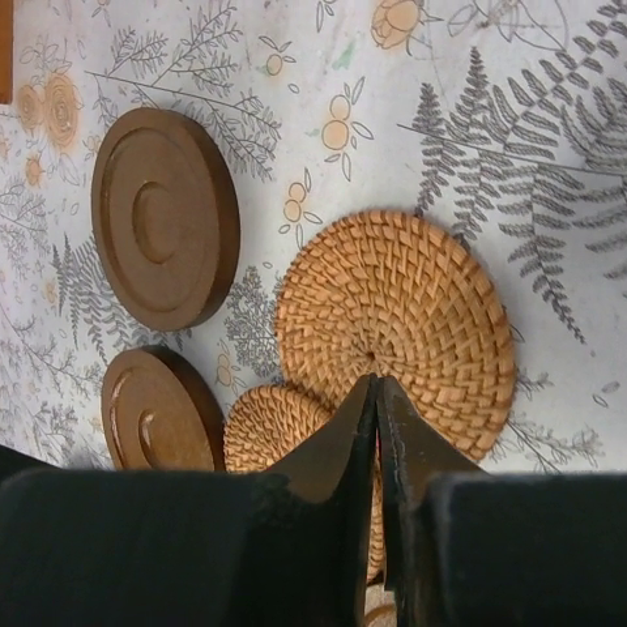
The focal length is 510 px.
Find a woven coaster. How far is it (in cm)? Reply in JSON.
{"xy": [383, 297], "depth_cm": 18.8}
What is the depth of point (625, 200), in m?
0.143
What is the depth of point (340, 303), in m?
0.200
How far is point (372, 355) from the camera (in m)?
0.197
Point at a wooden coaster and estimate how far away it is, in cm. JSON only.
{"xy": [165, 214], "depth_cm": 25.1}
